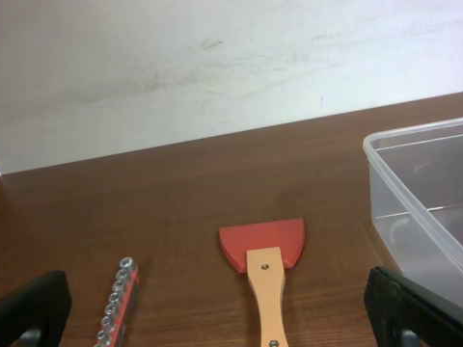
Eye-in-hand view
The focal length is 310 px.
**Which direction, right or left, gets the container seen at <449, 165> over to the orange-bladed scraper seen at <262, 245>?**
Left.

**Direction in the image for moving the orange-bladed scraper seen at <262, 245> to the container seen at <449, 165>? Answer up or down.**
Up.

